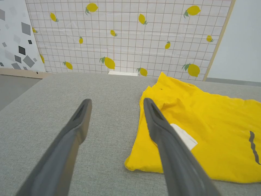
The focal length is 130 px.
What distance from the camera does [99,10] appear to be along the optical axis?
0.772m

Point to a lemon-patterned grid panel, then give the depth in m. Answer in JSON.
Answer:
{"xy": [124, 35], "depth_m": 0.852}

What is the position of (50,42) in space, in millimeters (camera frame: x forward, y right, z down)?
(903, -598, -420)

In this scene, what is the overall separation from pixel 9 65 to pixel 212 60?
5.418 feet

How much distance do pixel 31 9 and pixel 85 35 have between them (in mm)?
404

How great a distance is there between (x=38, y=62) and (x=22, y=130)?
1011mm

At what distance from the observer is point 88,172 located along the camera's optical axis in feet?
0.661

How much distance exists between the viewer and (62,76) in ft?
1.494

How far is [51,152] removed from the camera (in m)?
0.058

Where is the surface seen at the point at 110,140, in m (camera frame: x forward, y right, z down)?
(0.247, -0.038, 0.079)

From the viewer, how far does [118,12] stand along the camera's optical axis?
77.6cm

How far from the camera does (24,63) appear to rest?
1.026 metres

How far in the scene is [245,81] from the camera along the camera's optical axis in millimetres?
1164

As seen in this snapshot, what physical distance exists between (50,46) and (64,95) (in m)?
0.811

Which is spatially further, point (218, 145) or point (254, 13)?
point (254, 13)

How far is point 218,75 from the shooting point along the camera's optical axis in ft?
3.787

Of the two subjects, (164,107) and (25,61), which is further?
(25,61)

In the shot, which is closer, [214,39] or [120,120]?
[120,120]
